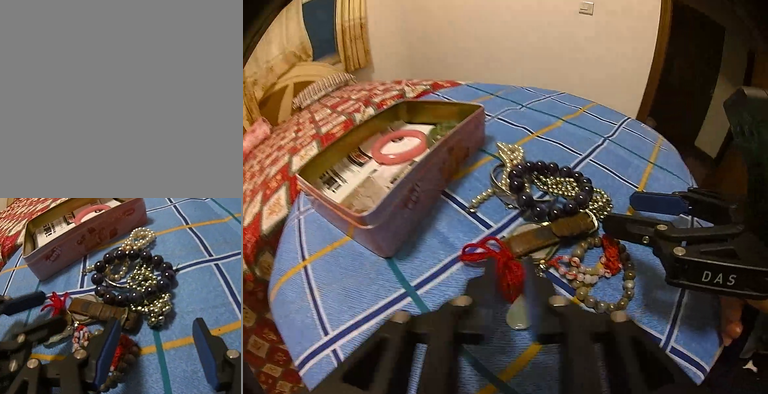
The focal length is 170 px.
Find the difference in distance from the camera, the open pink tin located at (x=88, y=245) versus the brown strap located at (x=96, y=307).
(a) 3.8 cm (b) 1.9 cm (c) 7.3 cm
c
What's the depth to the surface at (x=193, y=226)?
(a) 20.2 cm (b) 34.8 cm
a
Can you tell me which is farther away, the surface at (x=166, y=269) or the surface at (x=91, y=218)?
(a) the surface at (x=166, y=269) (b) the surface at (x=91, y=218)
b
how far the surface at (x=182, y=385) from the brown strap located at (x=96, y=307)
(a) 20.7 cm (b) 43.7 cm (c) 9.8 cm (d) 91.9 cm
c
Compute the depth of the surface at (x=169, y=372) in camera coordinates.
(a) 11.2 cm (b) 17.1 cm (c) 7.4 cm
a
